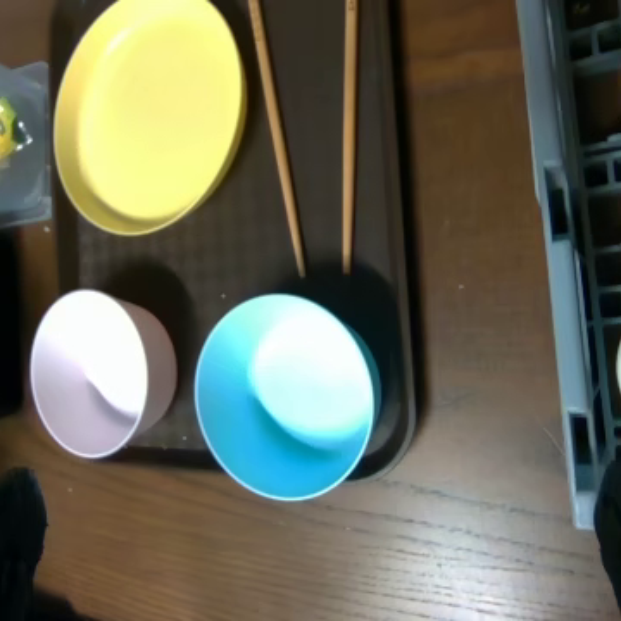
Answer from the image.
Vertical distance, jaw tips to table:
10 inches.
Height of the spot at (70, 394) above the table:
1 inch.
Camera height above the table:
13 inches.
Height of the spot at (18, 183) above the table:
1 inch.
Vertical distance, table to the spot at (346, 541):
0 inches.
